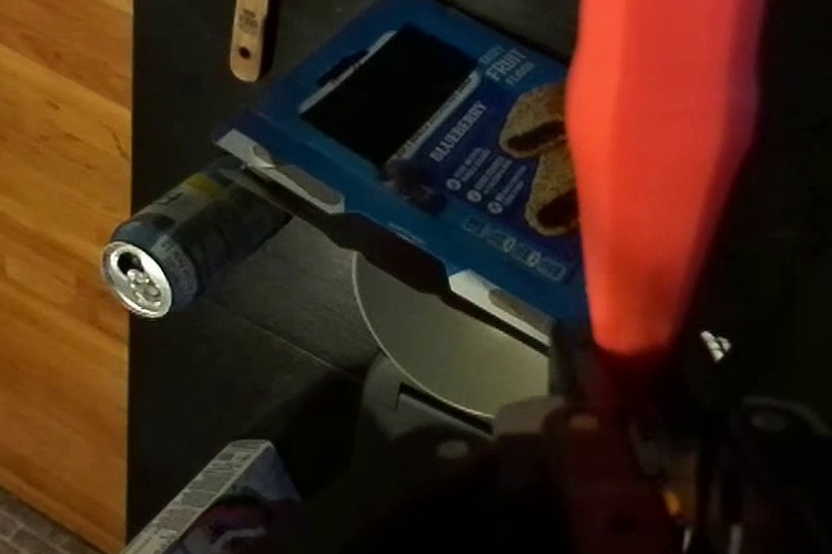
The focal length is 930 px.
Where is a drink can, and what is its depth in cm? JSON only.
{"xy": [189, 245], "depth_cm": 58.8}
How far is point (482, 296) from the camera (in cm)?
40.3
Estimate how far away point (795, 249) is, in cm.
51.4
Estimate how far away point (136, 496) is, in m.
1.013
